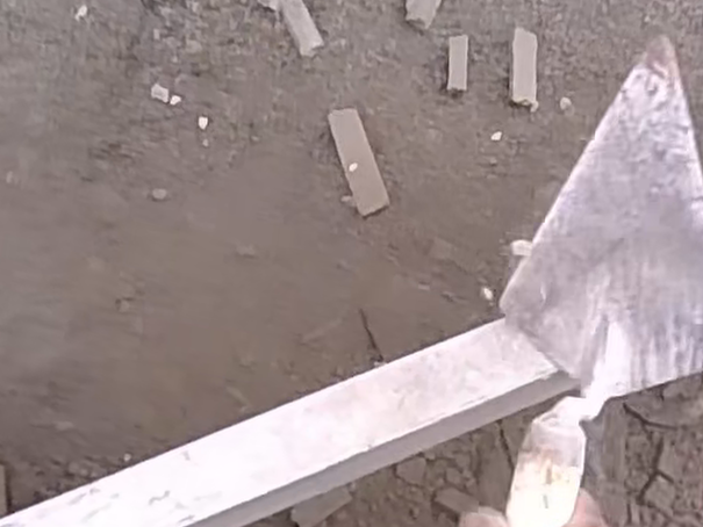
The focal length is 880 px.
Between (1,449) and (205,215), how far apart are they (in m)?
0.272

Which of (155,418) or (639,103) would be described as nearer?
(639,103)

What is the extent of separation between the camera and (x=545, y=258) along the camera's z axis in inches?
19.56

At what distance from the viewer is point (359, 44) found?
902mm

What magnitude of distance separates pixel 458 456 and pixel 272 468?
11.92 inches

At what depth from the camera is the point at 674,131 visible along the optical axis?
0.458 metres

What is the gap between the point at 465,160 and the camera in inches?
33.74

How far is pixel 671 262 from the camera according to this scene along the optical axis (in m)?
0.461

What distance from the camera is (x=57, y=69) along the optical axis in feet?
2.879

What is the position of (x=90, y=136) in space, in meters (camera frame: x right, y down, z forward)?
(-0.251, -0.123, 0.874)

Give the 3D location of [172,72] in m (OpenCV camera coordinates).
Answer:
(-0.181, -0.194, 0.917)

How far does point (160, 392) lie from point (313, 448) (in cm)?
30.5

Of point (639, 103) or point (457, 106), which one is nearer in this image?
point (639, 103)

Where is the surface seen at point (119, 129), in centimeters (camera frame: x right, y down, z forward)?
(-22.7, -13.1, 88.6)

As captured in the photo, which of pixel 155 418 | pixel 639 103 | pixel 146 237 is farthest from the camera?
pixel 146 237

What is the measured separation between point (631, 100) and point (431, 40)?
460mm

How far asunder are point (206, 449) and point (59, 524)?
0.281 ft

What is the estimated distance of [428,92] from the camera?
34.85 inches

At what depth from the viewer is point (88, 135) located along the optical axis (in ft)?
2.868

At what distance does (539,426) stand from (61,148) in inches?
23.40

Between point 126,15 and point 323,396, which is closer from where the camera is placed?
point 323,396

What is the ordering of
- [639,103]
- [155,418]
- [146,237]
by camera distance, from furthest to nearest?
[146,237], [155,418], [639,103]

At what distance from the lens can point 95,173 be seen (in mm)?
867
